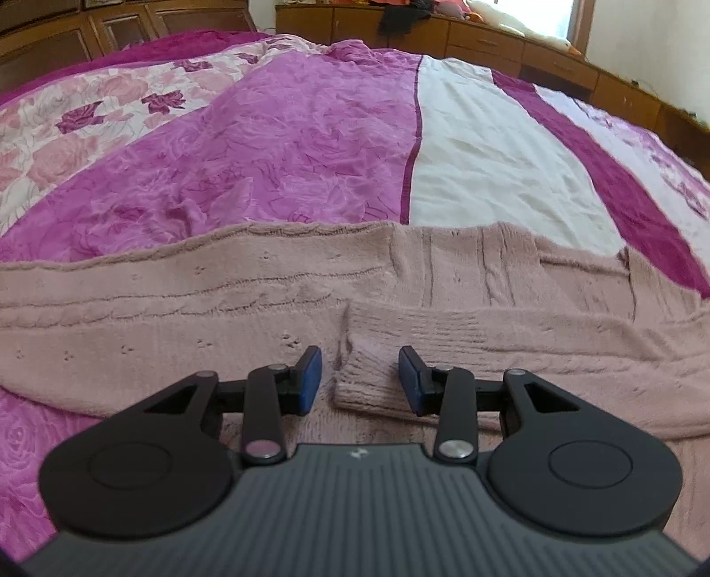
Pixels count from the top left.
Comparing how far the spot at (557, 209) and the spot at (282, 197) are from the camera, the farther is the spot at (557, 209).
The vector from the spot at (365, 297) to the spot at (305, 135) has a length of 10.8 inches.
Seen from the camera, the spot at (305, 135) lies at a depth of 15.5 inches.
